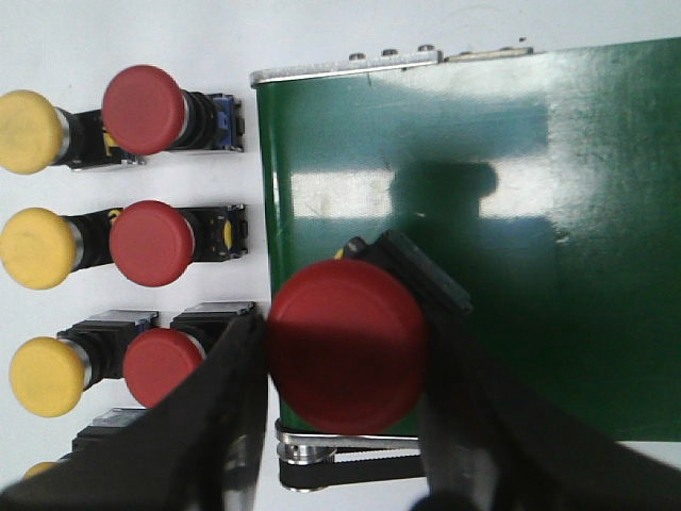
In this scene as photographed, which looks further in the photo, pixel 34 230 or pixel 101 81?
pixel 101 81

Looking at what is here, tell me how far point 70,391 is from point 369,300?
0.629 ft

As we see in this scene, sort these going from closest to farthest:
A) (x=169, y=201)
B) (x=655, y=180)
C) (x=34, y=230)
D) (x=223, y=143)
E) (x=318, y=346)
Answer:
1. (x=318, y=346)
2. (x=655, y=180)
3. (x=34, y=230)
4. (x=223, y=143)
5. (x=169, y=201)

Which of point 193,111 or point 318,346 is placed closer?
point 318,346

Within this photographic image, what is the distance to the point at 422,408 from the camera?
11.9 cm

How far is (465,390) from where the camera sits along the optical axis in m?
0.092

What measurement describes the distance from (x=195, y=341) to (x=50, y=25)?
215 millimetres

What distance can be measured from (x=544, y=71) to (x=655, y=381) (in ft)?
0.399

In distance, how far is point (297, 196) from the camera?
217 millimetres

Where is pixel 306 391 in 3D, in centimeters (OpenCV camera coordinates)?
(-0.8, 3.5, 11.6)

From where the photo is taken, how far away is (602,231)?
19.4 centimetres

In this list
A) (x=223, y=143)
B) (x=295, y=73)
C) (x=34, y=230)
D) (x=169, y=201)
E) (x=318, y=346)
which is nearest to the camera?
(x=318, y=346)

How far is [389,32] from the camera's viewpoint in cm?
27.2

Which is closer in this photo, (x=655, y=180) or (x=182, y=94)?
(x=655, y=180)

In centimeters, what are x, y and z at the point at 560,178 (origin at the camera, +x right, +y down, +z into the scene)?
(8.2, -2.0, 19.6)

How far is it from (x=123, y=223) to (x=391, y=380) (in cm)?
16.0

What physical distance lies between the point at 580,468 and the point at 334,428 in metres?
0.063

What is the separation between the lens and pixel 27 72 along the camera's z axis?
0.316 m

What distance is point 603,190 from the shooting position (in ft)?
0.634

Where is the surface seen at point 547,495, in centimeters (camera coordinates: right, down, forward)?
(2.4, 3.1, 6.2)

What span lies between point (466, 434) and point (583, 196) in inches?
5.25

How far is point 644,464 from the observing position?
64mm

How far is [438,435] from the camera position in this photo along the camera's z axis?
4.16 inches
